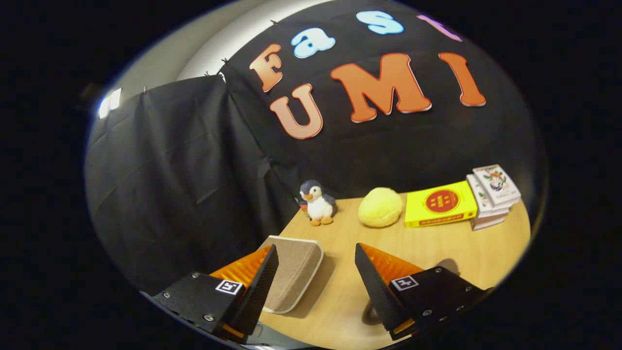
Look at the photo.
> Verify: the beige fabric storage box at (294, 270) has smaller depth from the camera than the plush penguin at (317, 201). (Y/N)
Y
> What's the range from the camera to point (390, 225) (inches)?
around 21.7 inches
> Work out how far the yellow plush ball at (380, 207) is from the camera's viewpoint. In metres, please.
around 0.534 metres
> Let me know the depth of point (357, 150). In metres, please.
around 0.766 metres
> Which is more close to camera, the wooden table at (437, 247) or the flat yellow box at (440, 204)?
the wooden table
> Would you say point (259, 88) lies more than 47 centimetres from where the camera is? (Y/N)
Y
